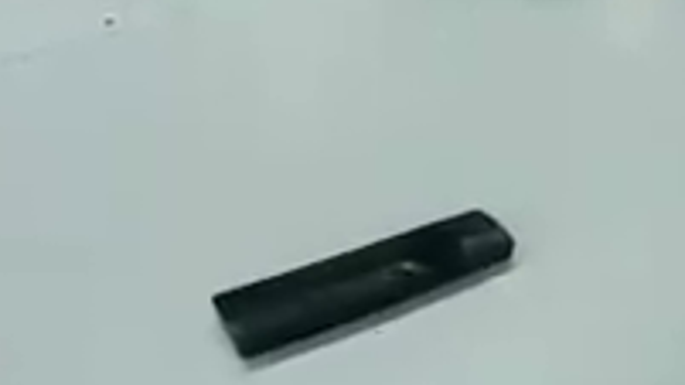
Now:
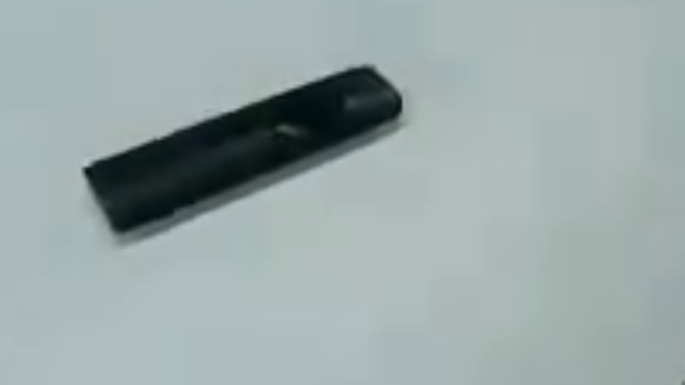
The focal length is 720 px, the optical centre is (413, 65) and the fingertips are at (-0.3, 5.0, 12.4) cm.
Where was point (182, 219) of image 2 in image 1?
[306, 349]
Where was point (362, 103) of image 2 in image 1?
[477, 244]
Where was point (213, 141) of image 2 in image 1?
[337, 276]
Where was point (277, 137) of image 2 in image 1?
[398, 274]
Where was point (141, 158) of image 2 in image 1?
[268, 290]
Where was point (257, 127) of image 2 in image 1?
[378, 264]
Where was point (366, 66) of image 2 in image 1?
[478, 210]
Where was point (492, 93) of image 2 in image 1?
[598, 235]
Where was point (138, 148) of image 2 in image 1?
[265, 280]
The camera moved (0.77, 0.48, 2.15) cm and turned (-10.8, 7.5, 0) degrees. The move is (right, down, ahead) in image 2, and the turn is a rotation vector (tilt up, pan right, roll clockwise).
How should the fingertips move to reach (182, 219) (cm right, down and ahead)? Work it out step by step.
Same point in image 1: (306, 349)
Lens distortion: too large to triangulate
Estimated depth ≈ 28.6 cm
Right of the camera ≈ -9.7 cm
Down from the camera ≈ 6.5 cm
From the fingertips = (right, down, depth) - fingertips = (-9.7, 6.5, 28.6) - (-0.3, 5.0, 12.4) = (-9.4, 1.5, 16.2) cm
Would the fingertips close on that exact spot? no
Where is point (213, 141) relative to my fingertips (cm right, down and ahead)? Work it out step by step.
Same point in image 1: (337, 276)
Lens distortion: too large to triangulate
Estimated depth ≈ 30.8 cm
Right of the camera ≈ -8.8 cm
Down from the camera ≈ 3.3 cm
From the fingertips = (right, down, depth) - fingertips = (-8.8, 3.3, 30.8) - (-0.3, 5.0, 12.4) = (-8.5, -1.7, 18.4) cm
Would the fingertips close on that exact spot? no
